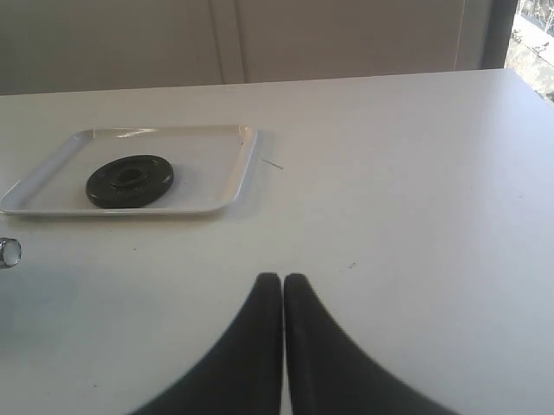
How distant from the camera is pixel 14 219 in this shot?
0.465 m

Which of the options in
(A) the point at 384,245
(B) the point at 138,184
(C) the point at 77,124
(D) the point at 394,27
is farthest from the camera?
(D) the point at 394,27

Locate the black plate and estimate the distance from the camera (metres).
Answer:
(130, 180), 0.484 metres

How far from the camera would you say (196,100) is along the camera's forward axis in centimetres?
71.5

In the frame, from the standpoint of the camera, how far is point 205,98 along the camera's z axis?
0.719 metres

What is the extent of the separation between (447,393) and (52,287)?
0.322 meters

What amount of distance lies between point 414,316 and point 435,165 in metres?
0.226

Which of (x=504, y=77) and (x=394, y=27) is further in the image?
(x=394, y=27)

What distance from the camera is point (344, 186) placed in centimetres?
47.1

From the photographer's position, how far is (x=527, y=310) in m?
0.318

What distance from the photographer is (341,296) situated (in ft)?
1.118

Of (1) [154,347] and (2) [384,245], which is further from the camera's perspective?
(2) [384,245]

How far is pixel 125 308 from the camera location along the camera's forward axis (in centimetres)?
34.9

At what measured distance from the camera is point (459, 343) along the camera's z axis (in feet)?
0.982

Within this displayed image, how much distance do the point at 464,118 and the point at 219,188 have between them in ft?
1.142

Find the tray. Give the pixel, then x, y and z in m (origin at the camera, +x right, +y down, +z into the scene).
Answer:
(209, 173), at (-0.080, -0.017, 0.514)

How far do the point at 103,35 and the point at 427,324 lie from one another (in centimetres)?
79.0

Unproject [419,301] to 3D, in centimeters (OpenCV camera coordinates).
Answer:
(11.1, 8.8, 33.2)

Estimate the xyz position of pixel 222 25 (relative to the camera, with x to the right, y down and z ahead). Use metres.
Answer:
(-0.100, -0.307, 0.812)
